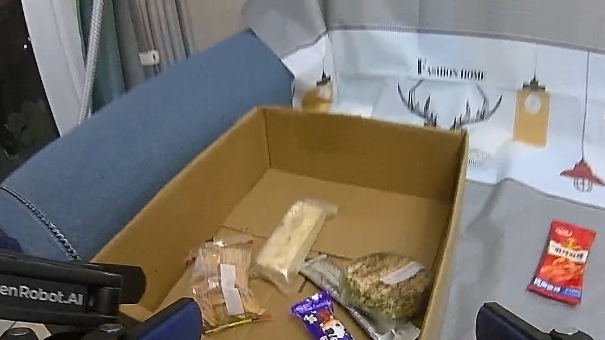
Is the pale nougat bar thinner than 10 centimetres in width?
yes
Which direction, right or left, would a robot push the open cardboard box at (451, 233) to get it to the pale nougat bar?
left
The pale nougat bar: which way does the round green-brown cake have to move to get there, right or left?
left
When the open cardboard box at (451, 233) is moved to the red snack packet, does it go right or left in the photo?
right
